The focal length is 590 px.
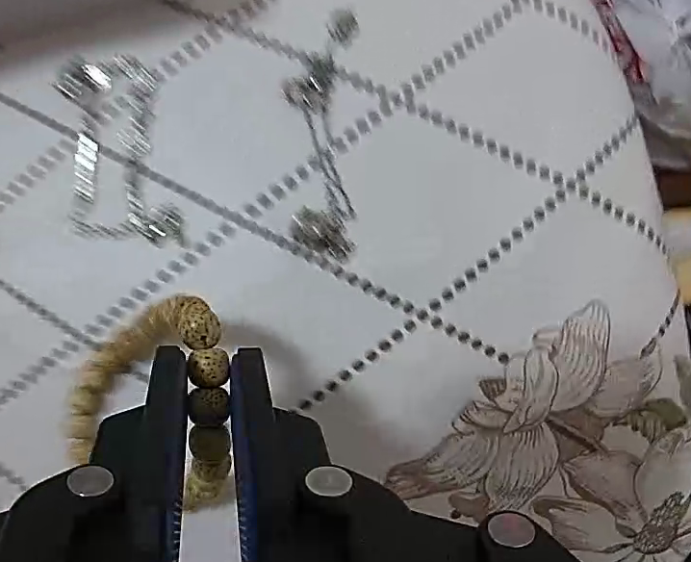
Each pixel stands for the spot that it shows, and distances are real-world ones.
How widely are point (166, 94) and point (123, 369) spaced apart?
0.300 ft

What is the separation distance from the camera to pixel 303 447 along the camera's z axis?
0.291 feet

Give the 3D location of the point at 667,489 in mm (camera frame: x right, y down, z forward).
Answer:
(116, 73, 177)

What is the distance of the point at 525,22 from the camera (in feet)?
0.62

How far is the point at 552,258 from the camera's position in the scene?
18.2 centimetres

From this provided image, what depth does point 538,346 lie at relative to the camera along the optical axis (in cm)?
18.0

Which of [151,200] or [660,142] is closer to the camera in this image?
[151,200]

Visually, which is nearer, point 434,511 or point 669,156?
point 434,511

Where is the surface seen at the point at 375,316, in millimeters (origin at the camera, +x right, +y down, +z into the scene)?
(9, 11, 180)

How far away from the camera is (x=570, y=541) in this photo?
176 millimetres

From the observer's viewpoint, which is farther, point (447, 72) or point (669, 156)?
point (669, 156)

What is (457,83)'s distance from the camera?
186 mm

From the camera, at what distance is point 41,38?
18.5cm

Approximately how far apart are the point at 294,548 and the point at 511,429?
0.12 m

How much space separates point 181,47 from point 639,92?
0.46 meters

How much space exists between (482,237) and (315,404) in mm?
72

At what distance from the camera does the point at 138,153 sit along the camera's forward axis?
0.598ft

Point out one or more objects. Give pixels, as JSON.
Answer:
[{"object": "wooden bead bracelet", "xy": [202, 330]}]
